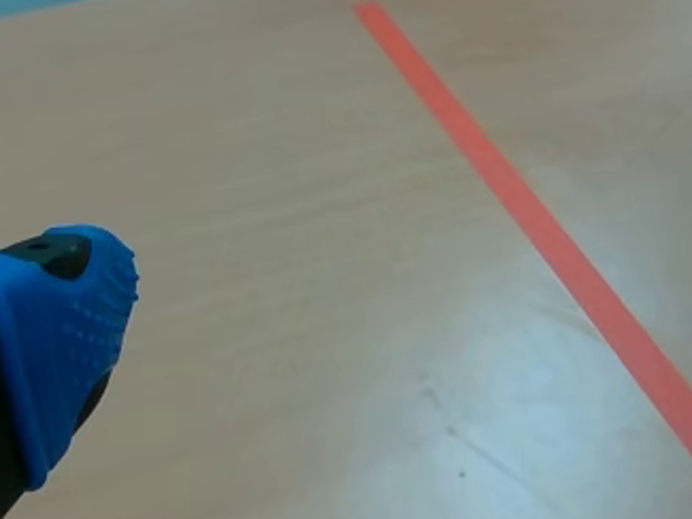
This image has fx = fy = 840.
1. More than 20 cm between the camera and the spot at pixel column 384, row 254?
Yep
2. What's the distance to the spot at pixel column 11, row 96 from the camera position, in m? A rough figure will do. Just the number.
0.53
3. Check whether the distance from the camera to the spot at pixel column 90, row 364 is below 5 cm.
Nope
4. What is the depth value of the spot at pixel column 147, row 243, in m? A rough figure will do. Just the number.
0.44
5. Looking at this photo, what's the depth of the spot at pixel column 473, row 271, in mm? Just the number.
419
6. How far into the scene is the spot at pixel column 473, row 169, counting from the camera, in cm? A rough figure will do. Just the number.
47
